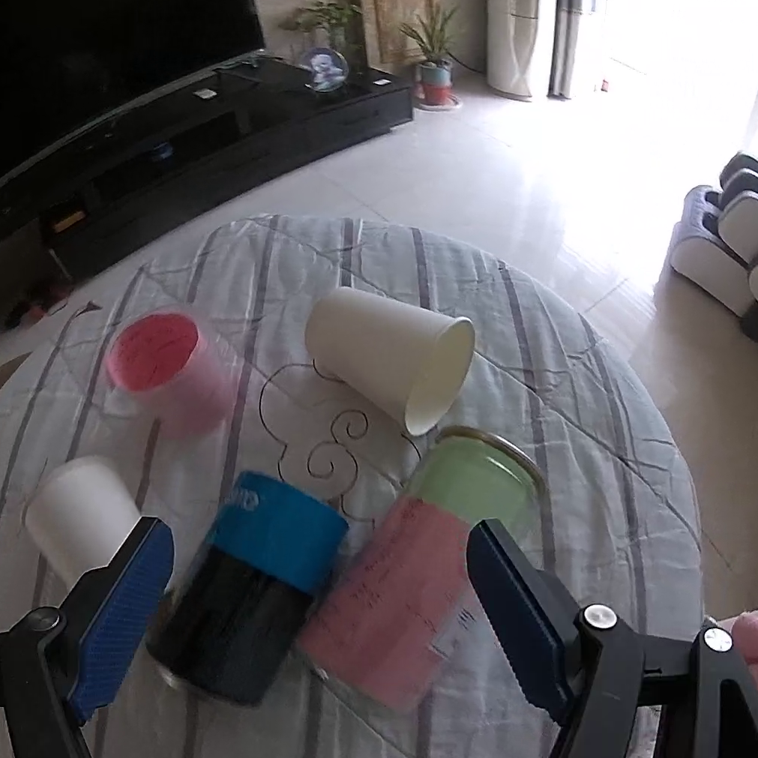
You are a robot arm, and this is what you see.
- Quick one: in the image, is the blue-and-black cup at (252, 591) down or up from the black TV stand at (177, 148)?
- Down.
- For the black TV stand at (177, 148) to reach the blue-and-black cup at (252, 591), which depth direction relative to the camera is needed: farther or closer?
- Closer.
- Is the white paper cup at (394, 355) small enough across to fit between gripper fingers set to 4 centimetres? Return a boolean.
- False
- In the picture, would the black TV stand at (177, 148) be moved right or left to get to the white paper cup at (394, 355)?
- Right.
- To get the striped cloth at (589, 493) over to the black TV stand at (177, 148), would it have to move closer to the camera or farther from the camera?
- Farther.
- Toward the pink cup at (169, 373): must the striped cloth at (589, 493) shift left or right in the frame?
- Left.
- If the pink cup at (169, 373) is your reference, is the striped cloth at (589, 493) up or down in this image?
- Down.
